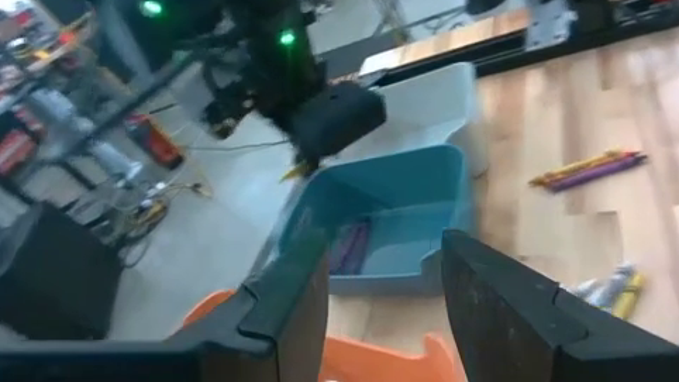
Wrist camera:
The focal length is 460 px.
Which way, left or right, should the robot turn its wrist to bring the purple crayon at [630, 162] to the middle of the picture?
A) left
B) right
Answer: B)
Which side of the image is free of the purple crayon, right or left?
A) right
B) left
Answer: B)
